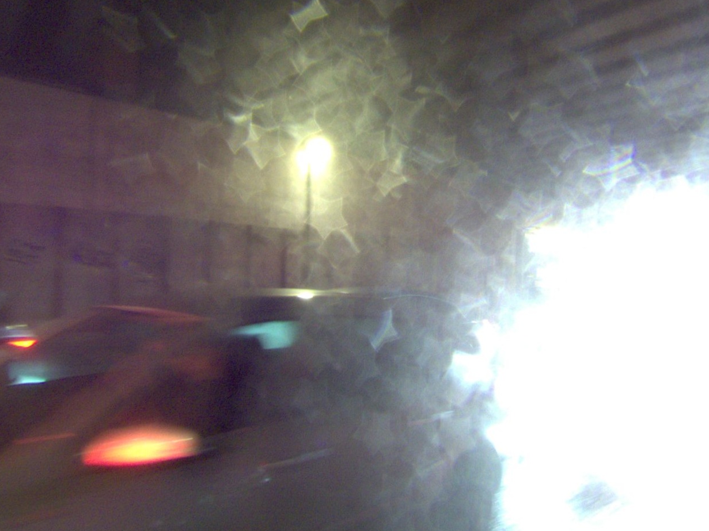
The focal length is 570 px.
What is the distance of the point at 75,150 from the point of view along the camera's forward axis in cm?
1048

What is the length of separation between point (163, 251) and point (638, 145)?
13392 millimetres

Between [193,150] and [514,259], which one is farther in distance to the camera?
[514,259]

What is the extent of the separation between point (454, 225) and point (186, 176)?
380 inches

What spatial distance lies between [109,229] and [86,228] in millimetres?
448

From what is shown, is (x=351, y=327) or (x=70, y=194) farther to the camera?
(x=70, y=194)

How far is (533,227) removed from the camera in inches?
893

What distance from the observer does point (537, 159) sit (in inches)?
733

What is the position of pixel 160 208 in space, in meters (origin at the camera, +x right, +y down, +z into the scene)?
(-4.03, -1.15, 11.69)

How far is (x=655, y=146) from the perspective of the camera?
1692 cm

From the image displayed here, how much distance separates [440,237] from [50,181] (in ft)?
38.4

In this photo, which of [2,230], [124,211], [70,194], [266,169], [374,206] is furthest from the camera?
[374,206]

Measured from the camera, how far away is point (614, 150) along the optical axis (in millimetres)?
17523

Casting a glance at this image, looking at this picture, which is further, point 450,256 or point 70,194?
point 450,256

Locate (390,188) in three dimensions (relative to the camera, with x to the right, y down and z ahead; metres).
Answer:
(1.04, -2.13, 16.76)

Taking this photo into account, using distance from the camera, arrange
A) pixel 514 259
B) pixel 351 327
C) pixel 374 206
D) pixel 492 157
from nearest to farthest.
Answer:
pixel 351 327
pixel 374 206
pixel 492 157
pixel 514 259

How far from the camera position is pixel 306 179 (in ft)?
47.6

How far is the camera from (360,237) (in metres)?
15.8

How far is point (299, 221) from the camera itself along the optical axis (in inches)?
564

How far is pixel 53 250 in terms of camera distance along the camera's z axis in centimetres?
1019

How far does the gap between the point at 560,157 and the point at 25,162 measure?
51.6 ft

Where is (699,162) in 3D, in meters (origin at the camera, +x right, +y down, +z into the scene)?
(10.85, -3.13, 18.96)

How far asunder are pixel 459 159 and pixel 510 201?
377cm
